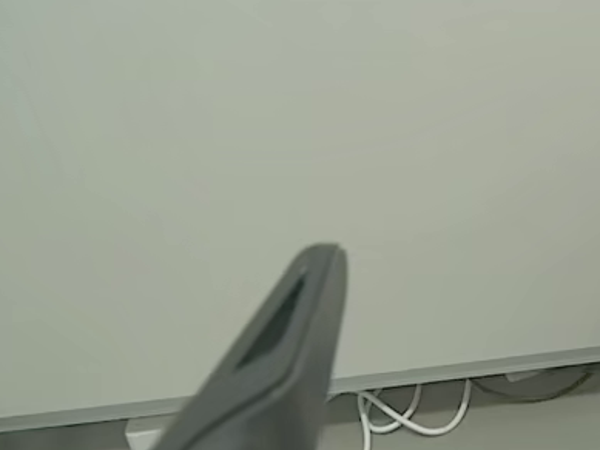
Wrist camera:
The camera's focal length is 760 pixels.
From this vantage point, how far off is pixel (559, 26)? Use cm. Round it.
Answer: Estimated at 65 cm.
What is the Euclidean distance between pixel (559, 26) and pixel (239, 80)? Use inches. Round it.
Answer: My estimate is 12 in.
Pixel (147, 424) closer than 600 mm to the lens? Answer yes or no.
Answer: no
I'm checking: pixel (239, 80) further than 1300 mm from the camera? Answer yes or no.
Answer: no
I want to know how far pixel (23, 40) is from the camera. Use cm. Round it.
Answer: Around 79 cm.
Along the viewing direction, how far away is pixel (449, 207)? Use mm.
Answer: I'd say 759 mm.
